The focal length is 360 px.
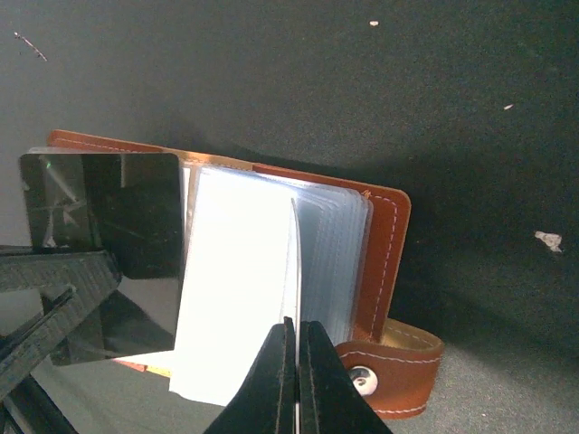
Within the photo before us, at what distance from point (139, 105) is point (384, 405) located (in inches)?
6.25

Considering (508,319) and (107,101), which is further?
(107,101)

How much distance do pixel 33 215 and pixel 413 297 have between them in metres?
0.137

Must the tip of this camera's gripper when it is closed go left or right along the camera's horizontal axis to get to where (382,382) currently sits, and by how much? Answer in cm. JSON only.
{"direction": "right", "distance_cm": 2.3}

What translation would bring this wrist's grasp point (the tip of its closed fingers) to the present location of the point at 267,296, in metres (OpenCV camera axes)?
(-0.009, -0.006, 0.029)

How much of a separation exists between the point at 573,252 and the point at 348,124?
71 mm

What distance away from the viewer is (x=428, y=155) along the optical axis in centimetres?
10.4

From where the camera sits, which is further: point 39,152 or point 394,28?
point 39,152

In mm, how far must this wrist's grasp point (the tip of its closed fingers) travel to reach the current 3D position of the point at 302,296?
23

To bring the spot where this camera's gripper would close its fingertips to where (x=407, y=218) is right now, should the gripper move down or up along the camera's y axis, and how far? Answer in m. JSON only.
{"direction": "up", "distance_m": 0.033}

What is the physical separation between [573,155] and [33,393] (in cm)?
33.3

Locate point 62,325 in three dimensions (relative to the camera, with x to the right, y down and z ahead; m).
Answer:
(-0.082, 0.039, 0.129)

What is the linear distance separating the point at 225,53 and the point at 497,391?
0.148 m

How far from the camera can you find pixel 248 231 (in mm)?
125

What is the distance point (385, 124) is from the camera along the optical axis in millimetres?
110

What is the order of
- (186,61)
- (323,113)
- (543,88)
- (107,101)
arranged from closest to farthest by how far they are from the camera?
1. (543,88)
2. (323,113)
3. (186,61)
4. (107,101)

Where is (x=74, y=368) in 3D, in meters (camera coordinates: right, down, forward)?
(-0.134, 0.095, 0.222)

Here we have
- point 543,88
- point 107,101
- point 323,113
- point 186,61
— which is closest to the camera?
point 543,88

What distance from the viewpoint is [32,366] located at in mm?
125

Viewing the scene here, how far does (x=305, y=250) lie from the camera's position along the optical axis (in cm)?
11.5

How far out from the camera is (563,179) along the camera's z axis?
0.089 meters

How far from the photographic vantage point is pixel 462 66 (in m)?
0.098

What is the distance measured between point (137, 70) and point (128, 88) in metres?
0.010

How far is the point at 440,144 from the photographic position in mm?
103

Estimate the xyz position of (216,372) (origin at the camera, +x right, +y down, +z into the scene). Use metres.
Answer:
(-0.027, 0.060, 0.136)

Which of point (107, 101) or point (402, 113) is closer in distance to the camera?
point (402, 113)

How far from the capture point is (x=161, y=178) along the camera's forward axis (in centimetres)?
13.6
